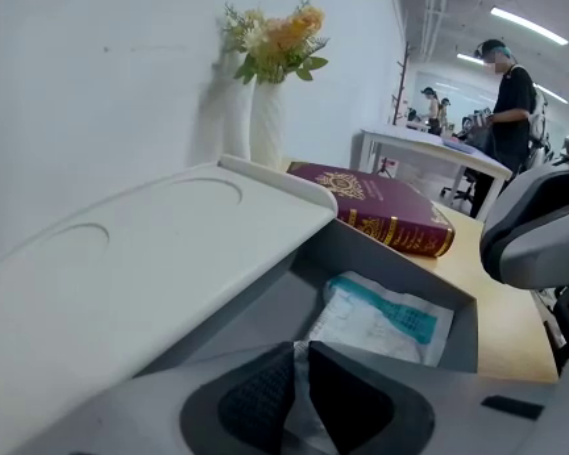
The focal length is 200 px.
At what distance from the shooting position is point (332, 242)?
0.149m

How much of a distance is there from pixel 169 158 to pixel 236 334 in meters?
0.307

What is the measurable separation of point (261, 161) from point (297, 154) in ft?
1.055

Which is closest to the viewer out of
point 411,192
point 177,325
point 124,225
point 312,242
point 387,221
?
point 177,325

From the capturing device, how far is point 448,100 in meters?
3.167

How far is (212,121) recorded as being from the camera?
35.3cm

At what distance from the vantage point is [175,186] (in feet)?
0.523

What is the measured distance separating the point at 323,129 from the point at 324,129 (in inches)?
0.65

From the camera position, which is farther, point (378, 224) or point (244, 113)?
point (244, 113)

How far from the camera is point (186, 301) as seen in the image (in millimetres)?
73

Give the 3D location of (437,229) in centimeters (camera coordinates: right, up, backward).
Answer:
(17.7, 0.1, -19.4)

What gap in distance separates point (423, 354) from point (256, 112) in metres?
0.415

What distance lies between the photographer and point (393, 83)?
181.8 centimetres

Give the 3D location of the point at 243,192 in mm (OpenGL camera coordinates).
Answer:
(-32, 27, -153)

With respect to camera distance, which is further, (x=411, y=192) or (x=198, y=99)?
(x=198, y=99)

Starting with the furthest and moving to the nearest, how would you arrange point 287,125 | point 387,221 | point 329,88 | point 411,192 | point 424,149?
1. point 424,149
2. point 329,88
3. point 287,125
4. point 411,192
5. point 387,221

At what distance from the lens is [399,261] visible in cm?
12.2

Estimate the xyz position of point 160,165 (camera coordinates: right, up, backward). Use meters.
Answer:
(-0.201, 0.103, -0.293)

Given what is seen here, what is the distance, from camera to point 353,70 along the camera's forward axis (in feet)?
2.815

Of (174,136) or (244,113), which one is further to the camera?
(244,113)

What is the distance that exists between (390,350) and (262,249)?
109mm

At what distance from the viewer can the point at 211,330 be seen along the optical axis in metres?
0.112

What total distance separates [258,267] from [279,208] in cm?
5.6
